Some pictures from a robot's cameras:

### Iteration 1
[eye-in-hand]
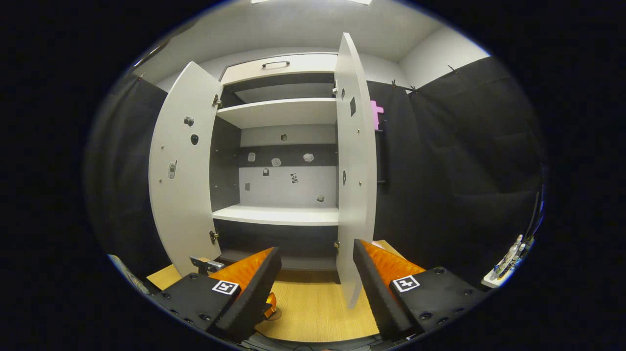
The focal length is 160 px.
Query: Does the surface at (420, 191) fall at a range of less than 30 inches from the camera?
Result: no
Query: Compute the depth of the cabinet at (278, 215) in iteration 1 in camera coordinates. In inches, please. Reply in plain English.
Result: The cabinet at (278, 215) in iteration 1 appears at a camera distance of 23.7 inches.

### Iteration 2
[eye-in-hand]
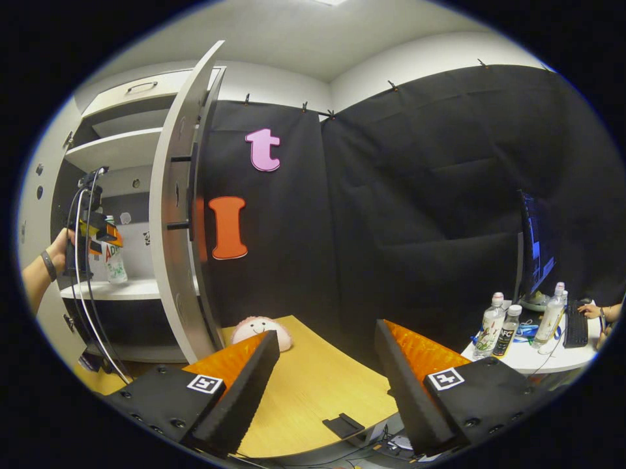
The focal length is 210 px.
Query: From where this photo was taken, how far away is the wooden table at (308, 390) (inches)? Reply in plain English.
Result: The estimated depth of the wooden table at (308, 390) from the camera is 18.3 inches.
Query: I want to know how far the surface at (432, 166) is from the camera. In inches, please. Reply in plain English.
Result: From the viewpoint of this photo, the surface at (432, 166) is 28.8 inches away.
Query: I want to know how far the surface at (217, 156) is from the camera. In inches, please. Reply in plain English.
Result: Judging by eye, the surface at (217, 156) is 34.0 inches from the camera.
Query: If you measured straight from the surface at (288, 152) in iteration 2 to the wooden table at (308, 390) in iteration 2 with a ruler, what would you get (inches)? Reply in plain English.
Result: The distance of the surface at (288, 152) in iteration 2 from the wooden table at (308, 390) in iteration 2 is about 47.8 inches.

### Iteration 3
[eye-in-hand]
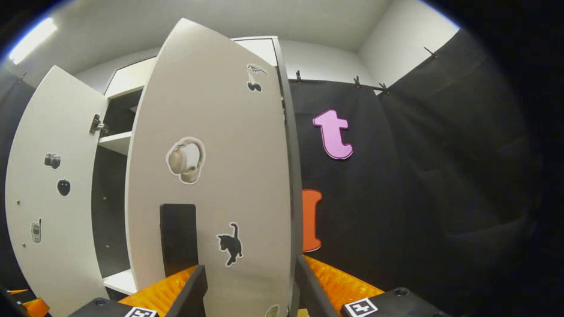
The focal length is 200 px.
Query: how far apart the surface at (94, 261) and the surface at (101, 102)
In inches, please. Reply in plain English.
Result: Going straight from the surface at (94, 261) to the surface at (101, 102) covers 20.7 inches.
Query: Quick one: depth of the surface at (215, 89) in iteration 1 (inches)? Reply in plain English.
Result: The distance between the lens and the surface at (215, 89) in iteration 1 is 17.0 inches.
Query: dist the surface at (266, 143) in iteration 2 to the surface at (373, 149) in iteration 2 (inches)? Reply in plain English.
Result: Between the surface at (266, 143) in iteration 2 and the surface at (373, 149) in iteration 2, the distance is 22.2 inches.
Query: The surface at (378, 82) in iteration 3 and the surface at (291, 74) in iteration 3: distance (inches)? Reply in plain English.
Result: The surface at (291, 74) in iteration 3 lies at a distance from the surface at (378, 82) in iteration 3 of about 44.6 inches.
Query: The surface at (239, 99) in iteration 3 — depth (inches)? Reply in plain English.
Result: Along the camera's viewing axis, the surface at (239, 99) in iteration 3 is 10.7 inches out.
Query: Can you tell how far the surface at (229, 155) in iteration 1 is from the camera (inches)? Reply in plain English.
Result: The depth of the surface at (229, 155) in iteration 1 is 26.4 inches.
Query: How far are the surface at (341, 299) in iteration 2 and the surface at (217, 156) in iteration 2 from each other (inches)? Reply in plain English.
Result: The Euclidean distance from the surface at (341, 299) in iteration 2 to the surface at (217, 156) in iteration 2 measures 42.9 inches.
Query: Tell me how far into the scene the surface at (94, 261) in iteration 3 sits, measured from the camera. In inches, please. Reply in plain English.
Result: Relative to the camera, the surface at (94, 261) in iteration 3 sits at a depth of 9.7 inches.
